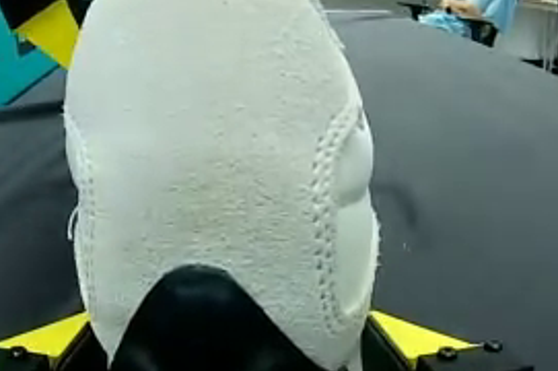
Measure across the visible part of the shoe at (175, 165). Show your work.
Physical size ≈ 5.9 cm
Edges: (68, 165), (371, 165)
Size in pixels = 371 - 68 = 303 px
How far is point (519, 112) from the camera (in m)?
0.330
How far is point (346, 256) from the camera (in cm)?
7.8
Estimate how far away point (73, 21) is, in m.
0.137
